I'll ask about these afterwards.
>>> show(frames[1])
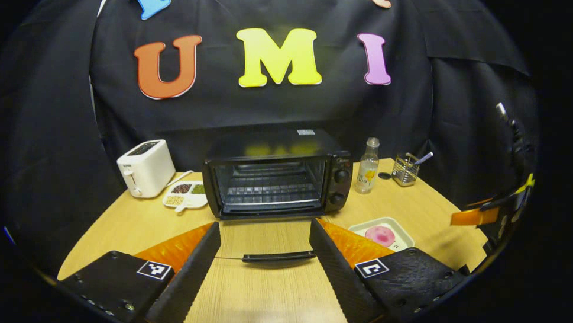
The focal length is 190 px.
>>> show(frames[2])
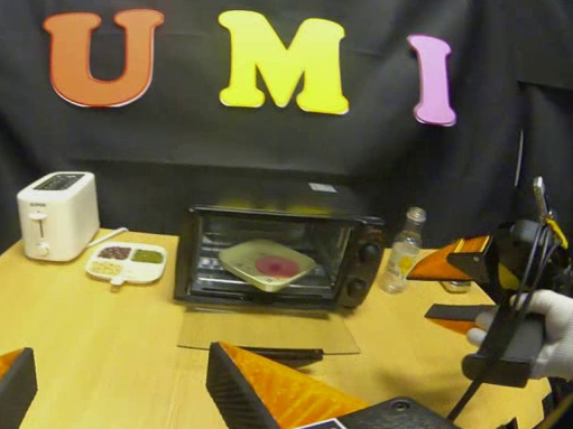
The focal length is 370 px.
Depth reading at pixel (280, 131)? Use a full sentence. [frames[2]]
Pixel (280, 131) appears at a camera distance of 89.7 cm.
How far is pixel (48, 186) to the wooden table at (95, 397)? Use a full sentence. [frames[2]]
Between pixel (48, 186) and the wooden table at (95, 397), the distance is 49.6 cm.
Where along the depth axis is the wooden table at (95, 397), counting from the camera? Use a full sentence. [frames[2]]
Measured from the camera, the wooden table at (95, 397) is 33.9 cm away.
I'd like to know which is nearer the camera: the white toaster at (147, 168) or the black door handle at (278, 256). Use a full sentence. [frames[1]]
Of the white toaster at (147, 168) and the black door handle at (278, 256), the camera is closer to the black door handle.
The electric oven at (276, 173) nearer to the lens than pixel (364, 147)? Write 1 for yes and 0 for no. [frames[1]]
1
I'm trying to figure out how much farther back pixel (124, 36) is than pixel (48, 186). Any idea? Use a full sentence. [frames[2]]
Subtracting the depth of pixel (48, 186) from that of pixel (124, 36) gives 12.8 cm.
